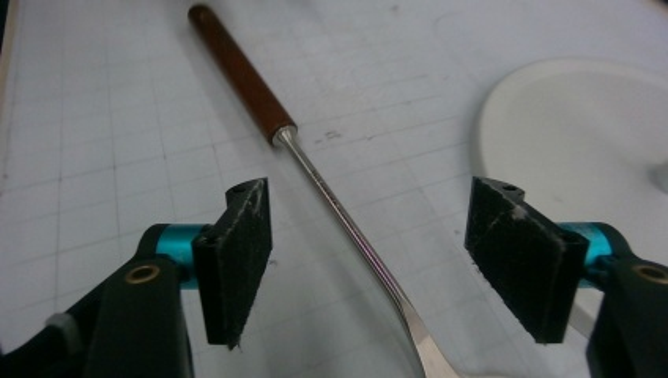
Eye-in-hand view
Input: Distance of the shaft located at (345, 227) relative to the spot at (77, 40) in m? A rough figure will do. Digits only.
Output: 0.22
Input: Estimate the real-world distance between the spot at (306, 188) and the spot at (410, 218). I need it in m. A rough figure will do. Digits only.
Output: 0.05
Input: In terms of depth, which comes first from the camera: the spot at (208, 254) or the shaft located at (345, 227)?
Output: spot at (208, 254)
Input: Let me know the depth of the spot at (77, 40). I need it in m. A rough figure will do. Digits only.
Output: 0.23
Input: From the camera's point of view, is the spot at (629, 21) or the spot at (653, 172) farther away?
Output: spot at (629, 21)
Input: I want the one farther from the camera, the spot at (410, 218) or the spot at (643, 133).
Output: spot at (643, 133)
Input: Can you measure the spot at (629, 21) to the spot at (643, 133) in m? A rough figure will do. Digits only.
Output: 0.18
